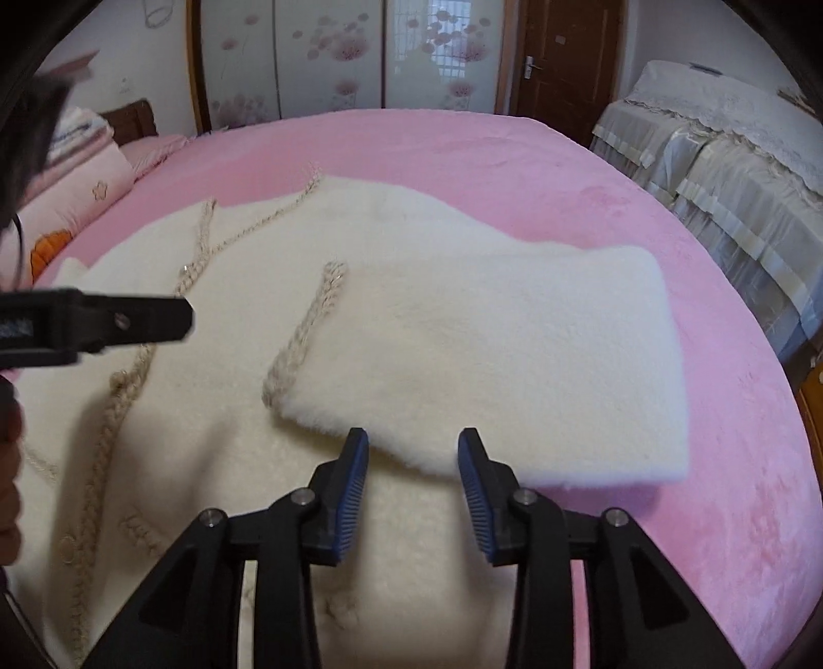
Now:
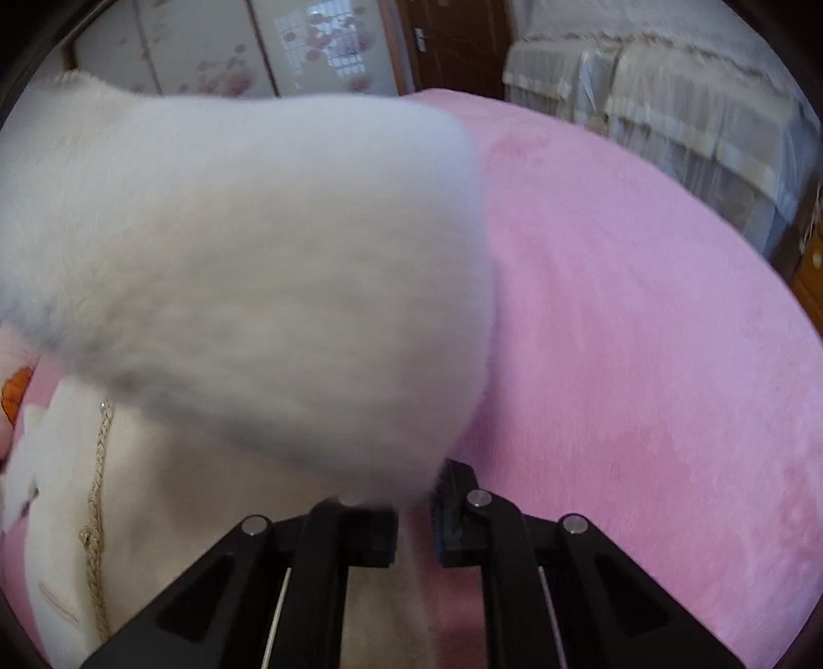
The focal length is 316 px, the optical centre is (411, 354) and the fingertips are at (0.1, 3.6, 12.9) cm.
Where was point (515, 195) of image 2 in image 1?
[596, 235]
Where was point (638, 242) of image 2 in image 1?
[678, 300]
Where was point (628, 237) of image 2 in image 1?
[672, 294]
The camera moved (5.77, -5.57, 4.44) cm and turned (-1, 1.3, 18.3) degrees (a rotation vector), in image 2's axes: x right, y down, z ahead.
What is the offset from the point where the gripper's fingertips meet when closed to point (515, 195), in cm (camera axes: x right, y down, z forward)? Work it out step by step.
Same point in image 1: (596, 235)
Lens distortion: too large to triangulate
Estimated depth ≈ 26.7 cm
Right of the camera ≈ 10.0 cm
Down from the camera ≈ -15.4 cm
From the fingertips = (right, down, depth) - fingertips = (10.0, -15.4, 26.7) - (0.1, 3.6, 12.9) = (9.9, -19.0, 13.8) cm
Between the fingers? no
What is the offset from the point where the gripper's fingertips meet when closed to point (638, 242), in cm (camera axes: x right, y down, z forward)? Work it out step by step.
Same point in image 1: (678, 300)
Lens distortion: too large to triangulate
Estimated depth ≈ 20.1 cm
Right of the camera ≈ 18.9 cm
Down from the camera ≈ -9.4 cm
From the fingertips = (right, down, depth) - fingertips = (18.9, -9.4, 20.1) - (0.1, 3.6, 12.9) = (18.8, -13.0, 7.2) cm
Between the fingers? no
